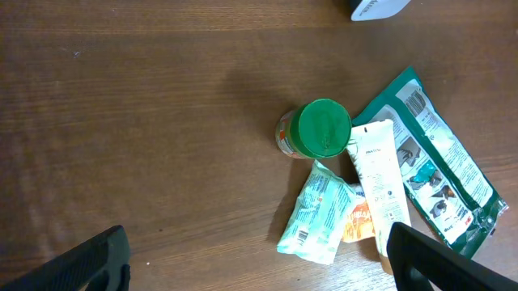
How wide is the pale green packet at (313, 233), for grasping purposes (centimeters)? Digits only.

6.7

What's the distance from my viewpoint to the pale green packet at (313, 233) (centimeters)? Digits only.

34.0

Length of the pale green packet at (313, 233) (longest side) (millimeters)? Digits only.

116

